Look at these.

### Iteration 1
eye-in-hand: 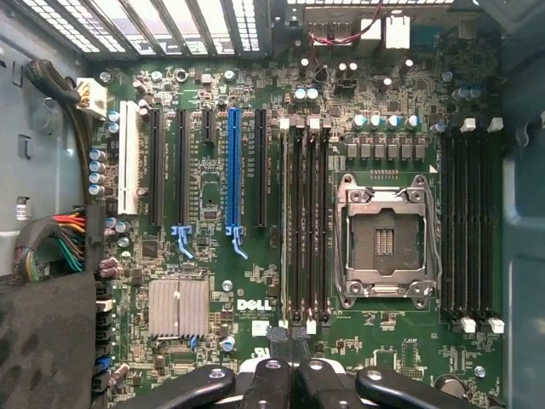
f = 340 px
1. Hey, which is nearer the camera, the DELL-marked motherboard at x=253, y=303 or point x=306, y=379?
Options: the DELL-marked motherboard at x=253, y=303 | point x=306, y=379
point x=306, y=379

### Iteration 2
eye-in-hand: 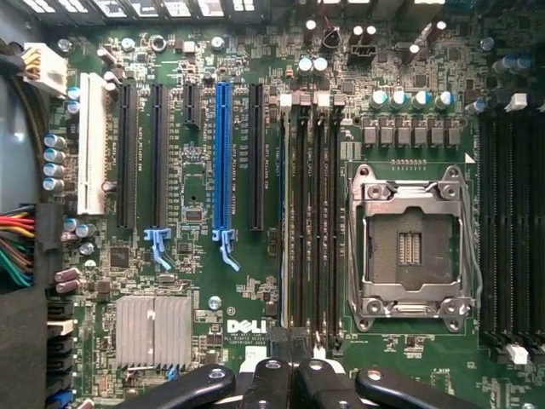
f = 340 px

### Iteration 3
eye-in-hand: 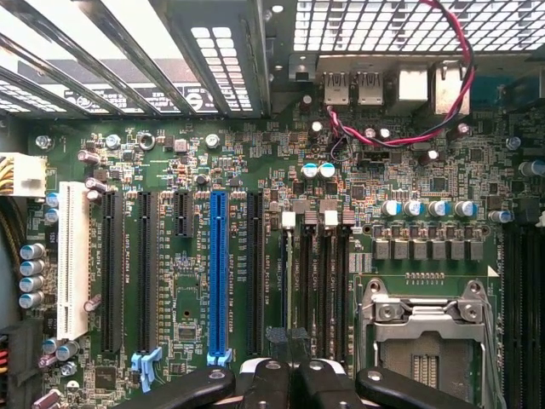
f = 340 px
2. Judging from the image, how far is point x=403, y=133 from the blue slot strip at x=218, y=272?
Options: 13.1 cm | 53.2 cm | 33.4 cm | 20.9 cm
13.1 cm
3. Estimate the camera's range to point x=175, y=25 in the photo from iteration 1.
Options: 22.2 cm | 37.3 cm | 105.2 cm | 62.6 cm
22.2 cm

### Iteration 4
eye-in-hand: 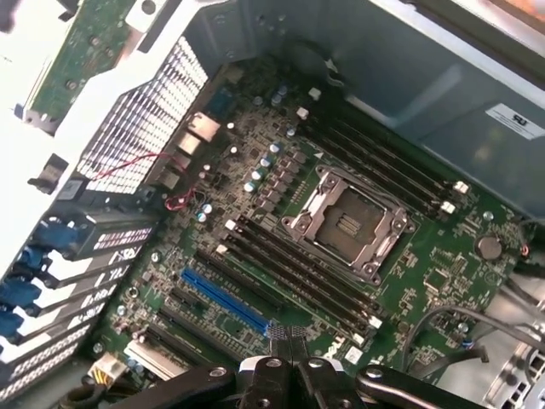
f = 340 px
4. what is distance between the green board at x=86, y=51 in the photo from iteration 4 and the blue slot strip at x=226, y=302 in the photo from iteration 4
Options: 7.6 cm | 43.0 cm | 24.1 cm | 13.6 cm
24.1 cm
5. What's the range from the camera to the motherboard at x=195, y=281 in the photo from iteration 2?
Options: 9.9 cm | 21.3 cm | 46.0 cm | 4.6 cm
21.3 cm
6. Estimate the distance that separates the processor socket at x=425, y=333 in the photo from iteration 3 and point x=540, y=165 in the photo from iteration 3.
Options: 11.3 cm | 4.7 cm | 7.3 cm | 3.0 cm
11.3 cm
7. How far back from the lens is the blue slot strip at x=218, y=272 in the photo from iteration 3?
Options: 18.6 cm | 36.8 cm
18.6 cm
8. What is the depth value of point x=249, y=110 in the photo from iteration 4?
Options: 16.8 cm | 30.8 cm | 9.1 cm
30.8 cm
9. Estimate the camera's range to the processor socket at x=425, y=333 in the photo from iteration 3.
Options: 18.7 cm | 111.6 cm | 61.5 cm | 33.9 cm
18.7 cm
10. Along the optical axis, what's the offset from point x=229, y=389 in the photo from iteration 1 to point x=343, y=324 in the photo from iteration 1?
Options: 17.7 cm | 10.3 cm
17.7 cm
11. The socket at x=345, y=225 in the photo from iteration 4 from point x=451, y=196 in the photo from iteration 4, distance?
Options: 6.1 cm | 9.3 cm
9.3 cm
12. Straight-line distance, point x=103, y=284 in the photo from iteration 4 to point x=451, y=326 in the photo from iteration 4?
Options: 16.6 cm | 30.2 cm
30.2 cm
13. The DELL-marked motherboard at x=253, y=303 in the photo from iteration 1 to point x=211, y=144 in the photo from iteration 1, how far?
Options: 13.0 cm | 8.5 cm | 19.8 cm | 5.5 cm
13.0 cm
